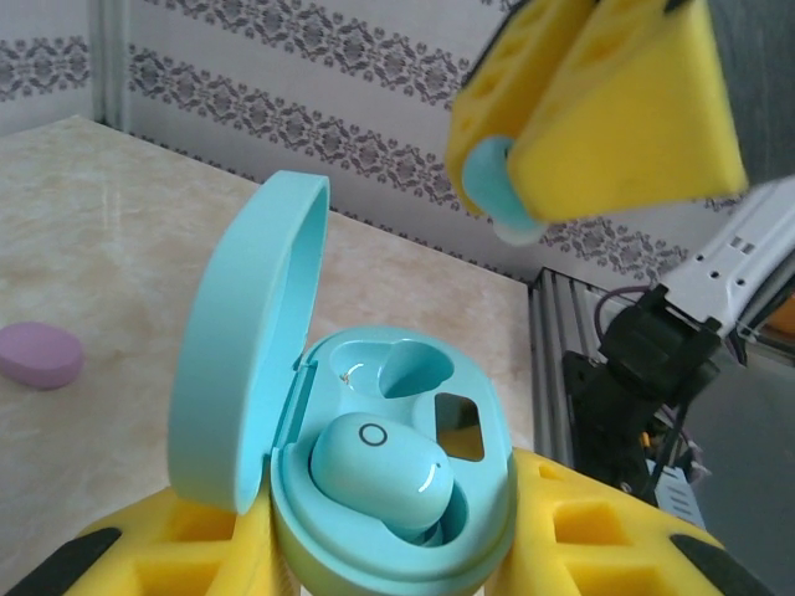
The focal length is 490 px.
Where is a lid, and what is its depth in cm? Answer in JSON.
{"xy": [244, 340], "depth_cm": 5.2}
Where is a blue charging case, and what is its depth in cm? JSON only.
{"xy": [280, 406], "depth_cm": 8.2}
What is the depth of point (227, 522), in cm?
6.7
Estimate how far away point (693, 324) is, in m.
0.397
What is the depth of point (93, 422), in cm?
33.9
